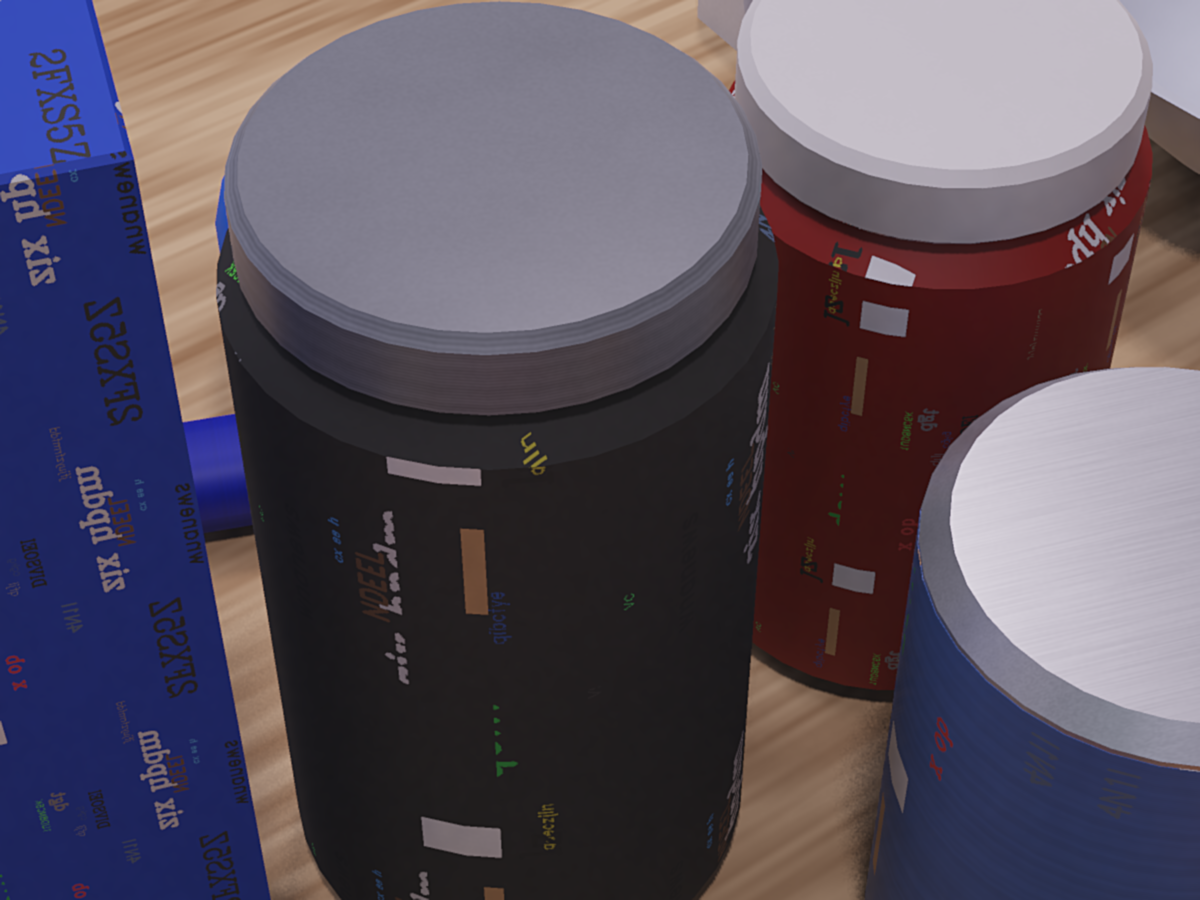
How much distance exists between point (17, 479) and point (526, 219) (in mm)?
76

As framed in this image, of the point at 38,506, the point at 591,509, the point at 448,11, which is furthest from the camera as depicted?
the point at 448,11

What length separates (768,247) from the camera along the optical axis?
344 millimetres

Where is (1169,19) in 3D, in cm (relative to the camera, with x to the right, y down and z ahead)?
(13.8, -10.4, 58.4)

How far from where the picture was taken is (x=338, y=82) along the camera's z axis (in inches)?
13.37

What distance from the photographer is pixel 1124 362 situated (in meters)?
0.515

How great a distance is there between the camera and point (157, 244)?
54.1 centimetres

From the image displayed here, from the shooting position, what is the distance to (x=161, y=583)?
307 millimetres

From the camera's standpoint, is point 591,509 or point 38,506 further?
point 591,509

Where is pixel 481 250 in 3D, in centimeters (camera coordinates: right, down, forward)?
(-1.6, -2.6, 31.6)

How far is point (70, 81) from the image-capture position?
266 millimetres

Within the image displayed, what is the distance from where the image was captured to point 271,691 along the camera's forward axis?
0.455 m

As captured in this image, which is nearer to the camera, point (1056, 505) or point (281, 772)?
point (1056, 505)

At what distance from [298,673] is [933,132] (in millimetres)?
129

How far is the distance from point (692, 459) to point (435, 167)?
0.174 feet

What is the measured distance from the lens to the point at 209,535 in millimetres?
482

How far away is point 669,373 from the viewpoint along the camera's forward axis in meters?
0.322

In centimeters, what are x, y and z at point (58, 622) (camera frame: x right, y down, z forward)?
(-6.9, 2.2, 30.6)

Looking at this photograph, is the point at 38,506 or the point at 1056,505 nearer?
the point at 38,506

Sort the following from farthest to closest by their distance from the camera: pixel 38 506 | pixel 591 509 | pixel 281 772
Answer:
pixel 281 772 > pixel 591 509 > pixel 38 506

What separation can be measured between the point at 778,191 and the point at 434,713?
99 mm

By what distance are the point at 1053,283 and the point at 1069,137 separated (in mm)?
24

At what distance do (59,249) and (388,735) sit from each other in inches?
4.89
